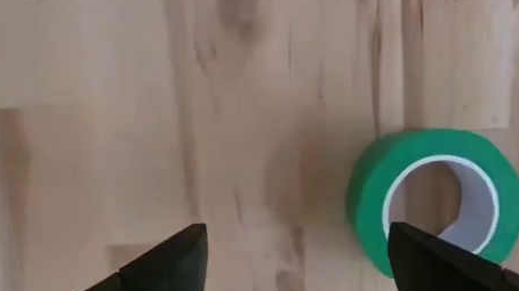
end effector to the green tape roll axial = 2.6 centimetres
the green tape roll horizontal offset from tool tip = Right: 7.0 centimetres
